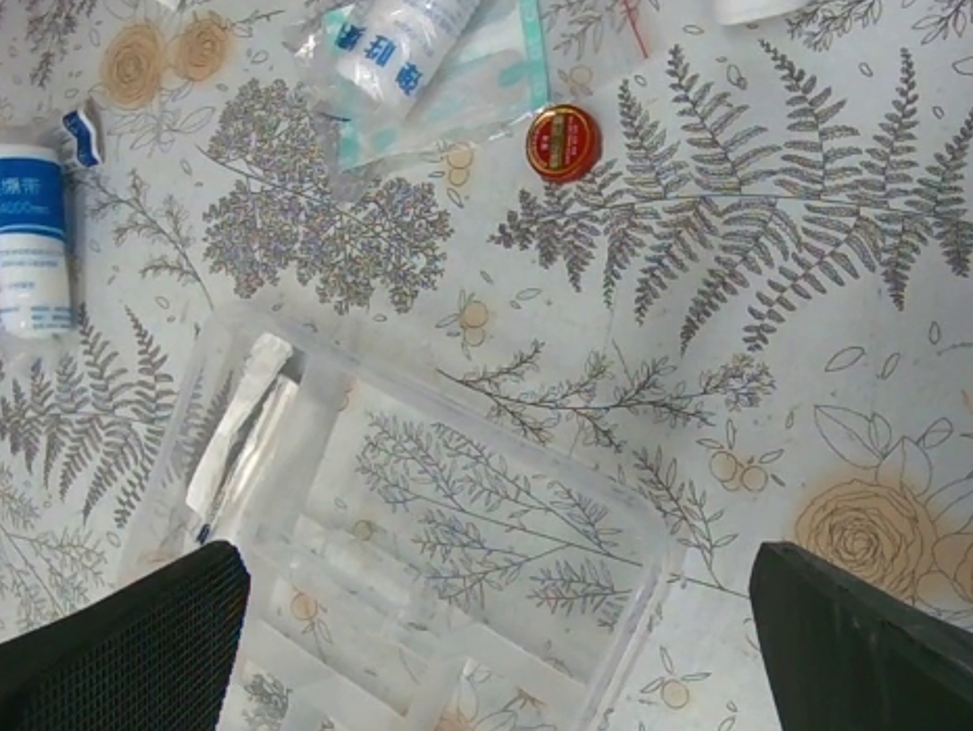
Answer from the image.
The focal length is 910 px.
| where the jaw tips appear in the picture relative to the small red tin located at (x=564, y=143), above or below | below |
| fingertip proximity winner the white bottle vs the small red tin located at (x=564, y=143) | the small red tin |
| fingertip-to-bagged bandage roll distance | 22.8 centimetres |
